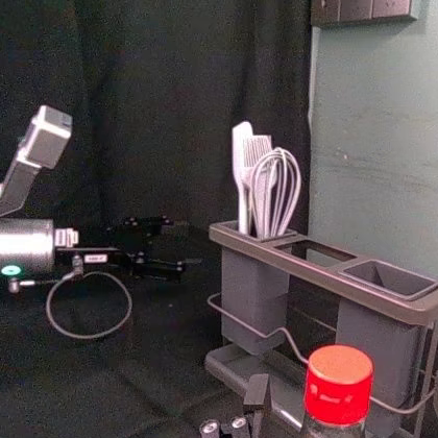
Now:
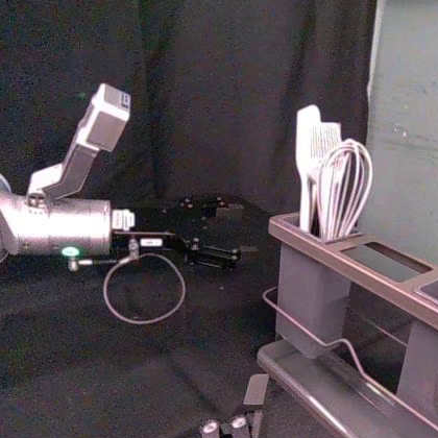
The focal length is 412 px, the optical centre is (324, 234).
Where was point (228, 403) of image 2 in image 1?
[178, 405]
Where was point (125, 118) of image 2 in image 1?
[66, 136]
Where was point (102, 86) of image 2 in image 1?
[43, 107]
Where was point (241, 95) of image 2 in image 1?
[187, 124]
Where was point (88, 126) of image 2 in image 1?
[28, 144]
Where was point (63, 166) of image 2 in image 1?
[3, 185]
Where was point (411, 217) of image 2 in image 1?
[357, 234]
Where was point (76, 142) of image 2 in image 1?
[17, 160]
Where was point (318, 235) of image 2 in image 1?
[255, 236]
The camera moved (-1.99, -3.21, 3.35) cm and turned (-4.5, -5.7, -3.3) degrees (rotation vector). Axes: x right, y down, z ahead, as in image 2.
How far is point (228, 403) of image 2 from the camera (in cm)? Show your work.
Same point in image 1: (178, 405)
Lens distortion: small
With the camera's turn undone = (178, 405) rotated by (4.5, 5.7, 3.3) degrees = (218, 357)
Parallax in y = 357 - 403 = -46 px
Pixels from centre = 357 - 234 = 123 px
Depth = (focal length * move down - pixels from centre * move ahead) / parallax = (412 * (-3.21) - 123 * 3.35) / (-46) = (-1322.52 - 412.05) / (-46) = -1734.57 / (-46) = 37.7 cm
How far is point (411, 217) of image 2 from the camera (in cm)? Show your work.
Same point in image 1: (357, 234)
Lens distortion: small
With the camera's turn undone = (357, 234) rotated by (4.5, 5.7, 3.3) degrees = (400, 204)
Parallax in y = 204 - 217 = -13 px
Pixels from centre = 204 - 234 = -30 px
Depth = (focal length * move down - pixels from centre * move ahead) / parallax = (412 * (-3.21) - (-30) * 3.35) / (-13) = (-1322.52 - (-100.5)) / (-13) = -1222.02 / (-13) = 94.0 cm
